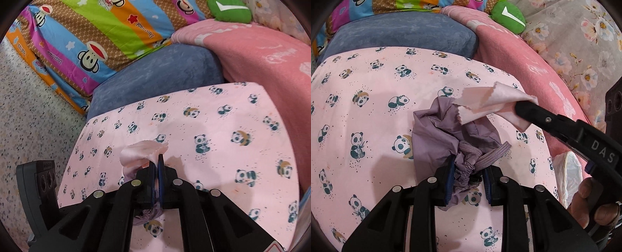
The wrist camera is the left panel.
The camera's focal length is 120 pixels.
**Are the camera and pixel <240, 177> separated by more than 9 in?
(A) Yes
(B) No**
B

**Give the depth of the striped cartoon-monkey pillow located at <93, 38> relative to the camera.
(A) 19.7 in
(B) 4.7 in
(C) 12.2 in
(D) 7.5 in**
A

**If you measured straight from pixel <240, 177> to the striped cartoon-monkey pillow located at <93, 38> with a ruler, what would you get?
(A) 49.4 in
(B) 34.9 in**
B

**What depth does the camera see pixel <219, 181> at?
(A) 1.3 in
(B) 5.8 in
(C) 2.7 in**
B

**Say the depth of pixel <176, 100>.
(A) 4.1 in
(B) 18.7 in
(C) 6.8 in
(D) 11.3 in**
D

